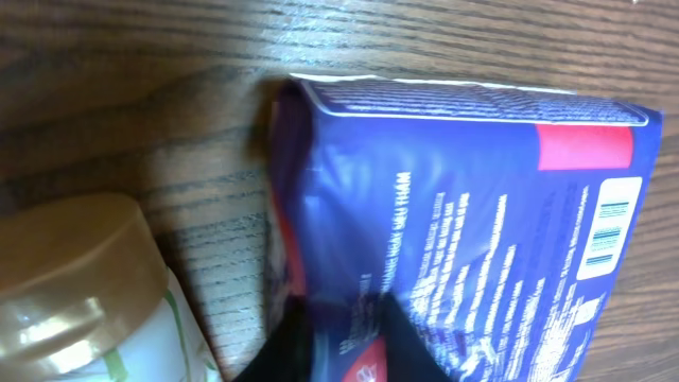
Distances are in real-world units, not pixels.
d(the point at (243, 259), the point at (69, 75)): 0.082 m.
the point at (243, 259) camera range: 0.137 m.
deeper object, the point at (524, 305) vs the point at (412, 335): The point at (524, 305).
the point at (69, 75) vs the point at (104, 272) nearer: The point at (104, 272).
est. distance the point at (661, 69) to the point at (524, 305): 0.153 m.
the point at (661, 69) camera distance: 0.168 m.
